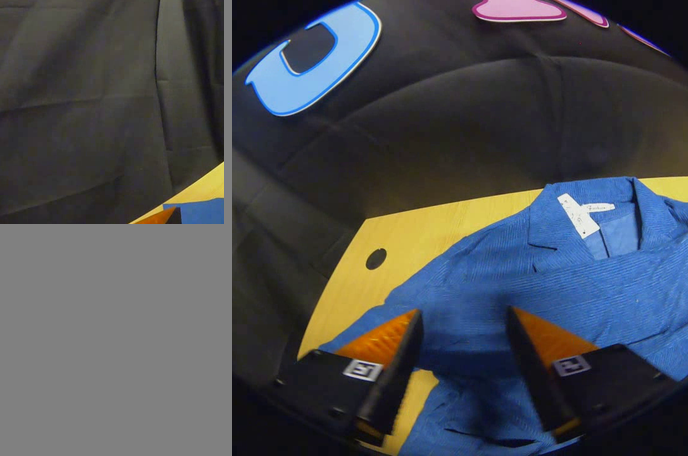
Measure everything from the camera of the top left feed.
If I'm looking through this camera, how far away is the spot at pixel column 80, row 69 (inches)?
around 25.3in
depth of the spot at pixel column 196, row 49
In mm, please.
around 718mm
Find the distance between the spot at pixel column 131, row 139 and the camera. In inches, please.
around 28.5in
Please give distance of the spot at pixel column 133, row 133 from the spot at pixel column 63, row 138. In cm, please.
around 26.6cm
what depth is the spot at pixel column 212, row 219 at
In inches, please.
around 11.6in
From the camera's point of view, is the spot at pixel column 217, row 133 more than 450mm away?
yes
